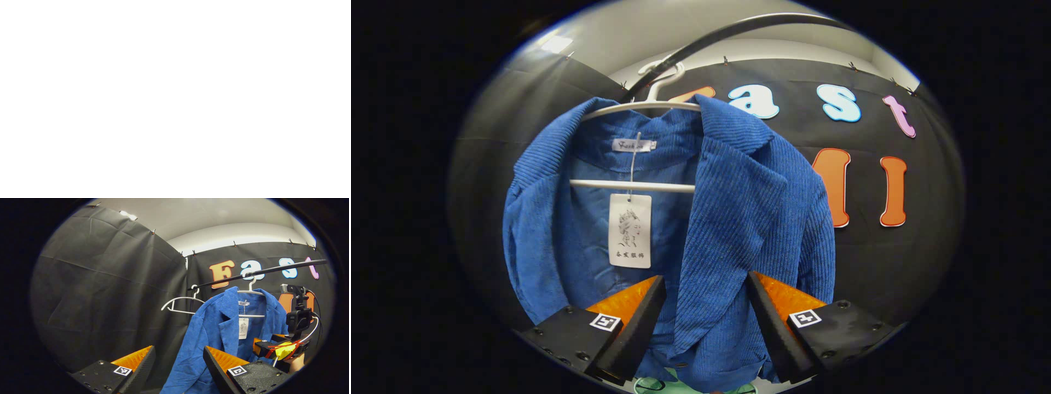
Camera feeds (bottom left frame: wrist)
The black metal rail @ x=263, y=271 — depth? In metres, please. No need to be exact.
The black metal rail @ x=263, y=271 sits about 0.25 m away.
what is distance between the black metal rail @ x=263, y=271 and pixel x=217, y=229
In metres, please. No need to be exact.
roughly 2.38 m
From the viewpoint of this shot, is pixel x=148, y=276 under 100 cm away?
yes
